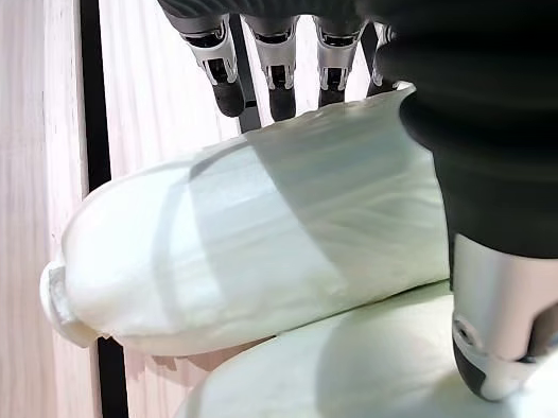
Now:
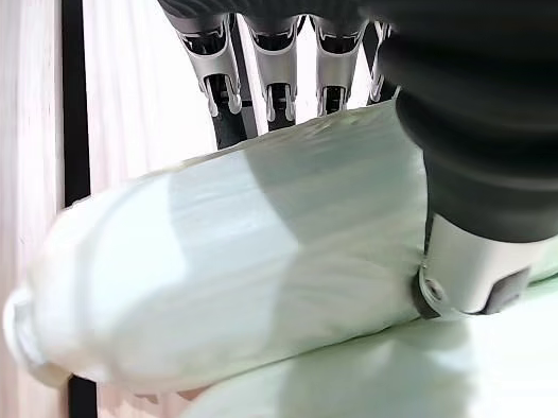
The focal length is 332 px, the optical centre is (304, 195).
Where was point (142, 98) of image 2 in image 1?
[156, 102]
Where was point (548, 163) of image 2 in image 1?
on the gripper
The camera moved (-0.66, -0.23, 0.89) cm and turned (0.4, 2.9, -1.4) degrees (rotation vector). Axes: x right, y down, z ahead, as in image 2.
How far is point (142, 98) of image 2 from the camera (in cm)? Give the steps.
In image 1: (156, 102)
Lens distortion: small
Corrected for the turn = (156, 102) rotated by (-0.4, -2.9, 1.4) degrees = (138, 98)
Disparity in x = 138 − 142 = -4 px, too small to triangulate
Depth ≈ 16.0 cm
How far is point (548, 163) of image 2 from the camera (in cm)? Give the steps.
In image 1: it moves with the camera, so can't triangulate
Depth ≈ 5.1 cm
